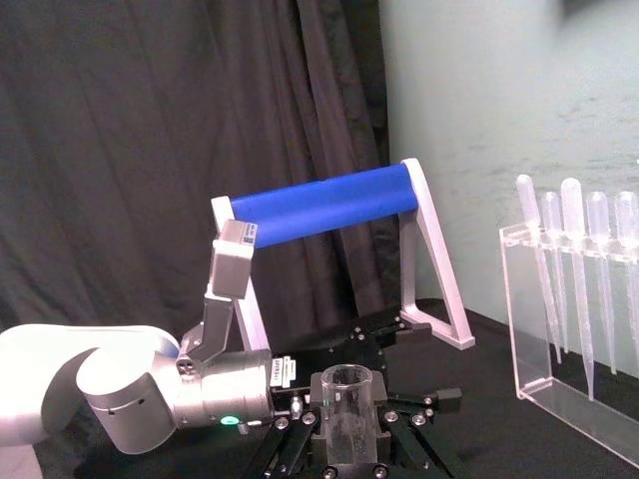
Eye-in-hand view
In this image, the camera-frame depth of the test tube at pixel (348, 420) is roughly 14cm.
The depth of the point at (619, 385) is 41cm.
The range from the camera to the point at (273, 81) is 104cm.
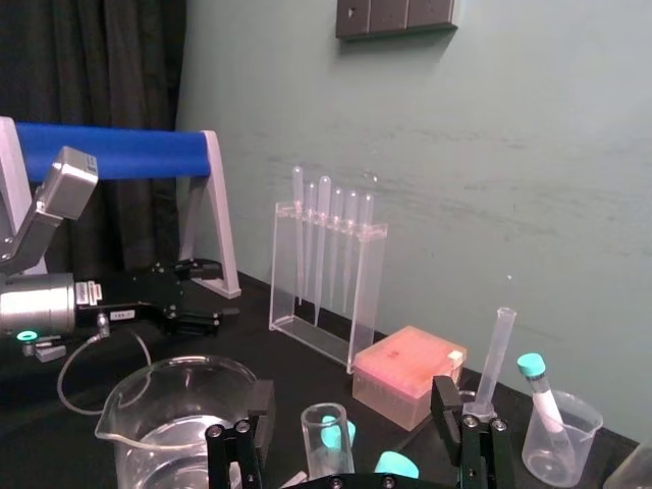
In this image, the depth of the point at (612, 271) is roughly 63cm.
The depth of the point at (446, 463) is 38cm.
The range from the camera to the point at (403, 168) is 84cm.
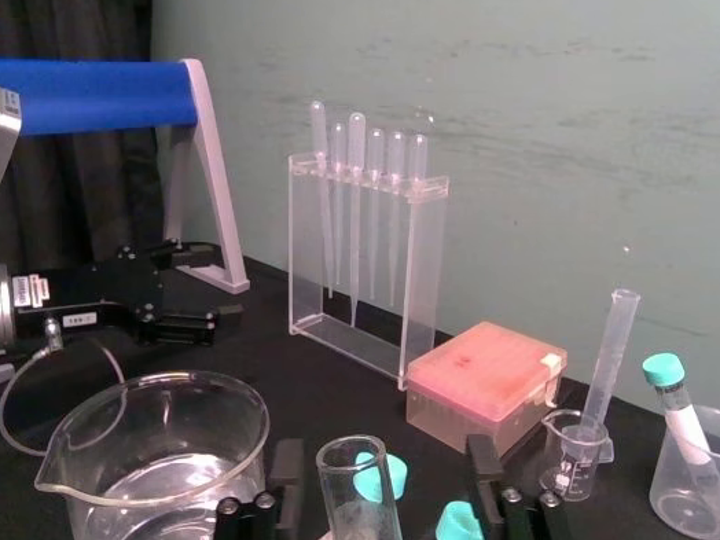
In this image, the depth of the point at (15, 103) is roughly 28cm.
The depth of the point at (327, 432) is 43cm.
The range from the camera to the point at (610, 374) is 39cm.
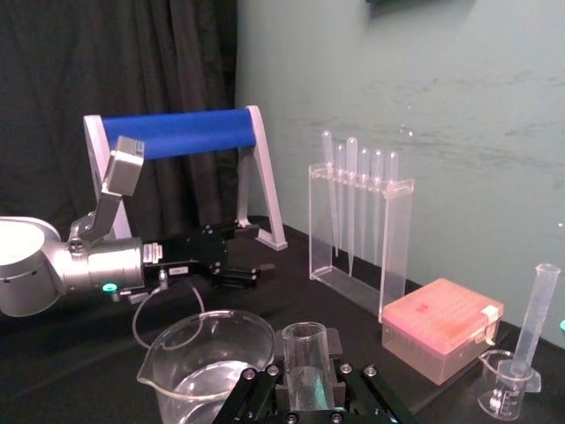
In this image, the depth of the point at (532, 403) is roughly 34cm.
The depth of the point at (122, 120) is 52cm.
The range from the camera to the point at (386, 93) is 84cm.
